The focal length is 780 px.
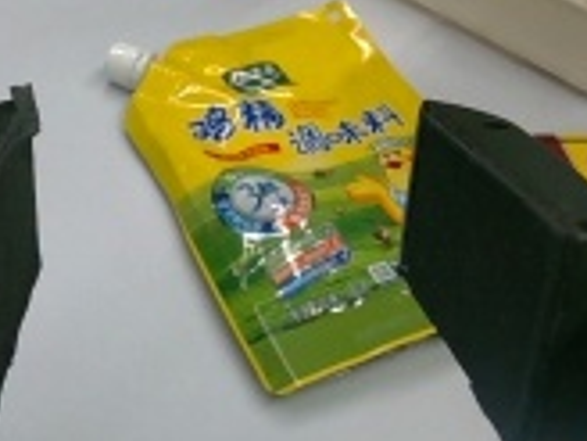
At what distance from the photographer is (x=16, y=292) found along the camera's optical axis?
9.3 cm

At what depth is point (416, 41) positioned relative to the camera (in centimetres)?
45.8

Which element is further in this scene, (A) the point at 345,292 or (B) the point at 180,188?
(B) the point at 180,188

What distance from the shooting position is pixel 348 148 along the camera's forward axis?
36.6cm

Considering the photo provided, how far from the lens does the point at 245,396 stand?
28.4cm

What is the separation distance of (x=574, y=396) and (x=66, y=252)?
25.1 centimetres

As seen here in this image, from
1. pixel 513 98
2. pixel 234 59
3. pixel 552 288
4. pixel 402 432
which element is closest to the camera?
pixel 552 288

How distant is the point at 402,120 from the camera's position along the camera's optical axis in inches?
15.08

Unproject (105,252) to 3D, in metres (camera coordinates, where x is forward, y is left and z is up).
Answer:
(0.313, 0.078, -0.013)

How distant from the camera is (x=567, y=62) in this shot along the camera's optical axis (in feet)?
1.435

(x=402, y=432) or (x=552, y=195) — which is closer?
(x=552, y=195)

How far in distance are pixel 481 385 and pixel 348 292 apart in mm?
201

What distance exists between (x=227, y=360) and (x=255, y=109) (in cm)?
13.1

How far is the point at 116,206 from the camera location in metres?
0.331

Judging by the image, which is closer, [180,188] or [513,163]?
[513,163]

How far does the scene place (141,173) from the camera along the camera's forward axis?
13.61 inches

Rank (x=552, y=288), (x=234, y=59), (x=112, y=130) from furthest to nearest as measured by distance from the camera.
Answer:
(x=234, y=59)
(x=112, y=130)
(x=552, y=288)

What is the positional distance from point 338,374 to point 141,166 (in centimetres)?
13.1

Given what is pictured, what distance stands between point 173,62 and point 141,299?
0.443ft

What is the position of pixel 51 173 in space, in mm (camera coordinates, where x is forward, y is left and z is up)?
(334, 108, 21)

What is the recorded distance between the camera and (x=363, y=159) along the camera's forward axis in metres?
0.360

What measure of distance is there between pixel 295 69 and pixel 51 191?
0.463 feet

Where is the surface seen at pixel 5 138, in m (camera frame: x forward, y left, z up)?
(0.094, 0.036, 0.010)
